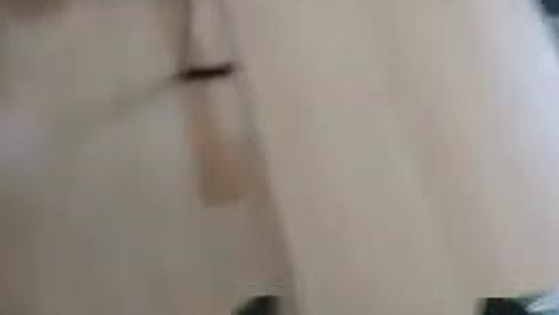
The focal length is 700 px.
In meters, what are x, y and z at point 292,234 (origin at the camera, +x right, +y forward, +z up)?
(0.007, 0.326, -0.036)

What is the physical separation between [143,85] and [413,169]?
244 mm

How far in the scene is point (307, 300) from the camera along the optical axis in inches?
12.25

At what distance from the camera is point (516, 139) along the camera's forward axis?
0.38 m

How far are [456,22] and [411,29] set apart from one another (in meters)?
0.03

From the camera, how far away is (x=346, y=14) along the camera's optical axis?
397mm

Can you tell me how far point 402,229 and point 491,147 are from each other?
2.94 inches

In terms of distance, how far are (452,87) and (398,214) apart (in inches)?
3.48

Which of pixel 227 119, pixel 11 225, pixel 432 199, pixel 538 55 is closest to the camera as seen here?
pixel 432 199

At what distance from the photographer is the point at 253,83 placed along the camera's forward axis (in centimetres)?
36.4

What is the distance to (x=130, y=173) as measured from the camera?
1.601 feet

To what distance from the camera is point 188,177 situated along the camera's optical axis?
1.619 ft

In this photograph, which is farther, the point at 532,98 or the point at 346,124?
the point at 532,98

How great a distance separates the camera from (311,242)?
32.5 cm

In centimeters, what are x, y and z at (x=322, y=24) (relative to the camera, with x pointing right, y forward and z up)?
(2.5, 39.0, 7.2)

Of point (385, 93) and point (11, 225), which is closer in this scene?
point (385, 93)

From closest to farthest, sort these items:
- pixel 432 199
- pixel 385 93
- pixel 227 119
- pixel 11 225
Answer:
pixel 432 199, pixel 385 93, pixel 11 225, pixel 227 119

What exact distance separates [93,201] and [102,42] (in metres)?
0.13

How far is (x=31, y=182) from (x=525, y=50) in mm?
323

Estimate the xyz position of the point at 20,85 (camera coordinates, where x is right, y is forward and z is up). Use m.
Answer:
(-0.179, 0.507, 0.049)

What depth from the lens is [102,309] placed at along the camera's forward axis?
1.437 feet

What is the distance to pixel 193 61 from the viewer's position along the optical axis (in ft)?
1.78

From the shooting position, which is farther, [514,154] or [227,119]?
[227,119]
